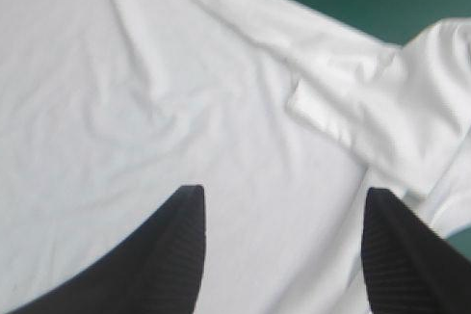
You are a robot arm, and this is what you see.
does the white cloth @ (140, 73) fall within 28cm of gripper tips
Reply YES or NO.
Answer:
NO
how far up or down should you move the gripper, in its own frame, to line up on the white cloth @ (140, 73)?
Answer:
down 7.0cm
